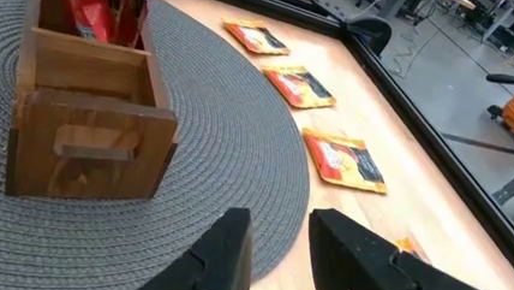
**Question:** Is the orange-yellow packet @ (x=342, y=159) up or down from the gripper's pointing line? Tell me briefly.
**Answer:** Go down.

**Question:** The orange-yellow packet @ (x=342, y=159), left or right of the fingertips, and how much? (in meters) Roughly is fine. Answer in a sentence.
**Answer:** To be in line with the orange-yellow packet @ (x=342, y=159), the fingertips should slide 0.08 meters to the right.

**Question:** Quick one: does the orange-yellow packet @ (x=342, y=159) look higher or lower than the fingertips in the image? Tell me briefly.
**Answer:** In the image, the orange-yellow packet @ (x=342, y=159) appears higher than the fingertips.

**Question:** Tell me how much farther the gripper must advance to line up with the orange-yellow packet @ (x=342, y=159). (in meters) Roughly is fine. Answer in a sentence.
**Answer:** Ignoring sideways offset, the orange-yellow packet @ (x=342, y=159) is ahead of the fingertips along the tool axis by 0.23 meters.

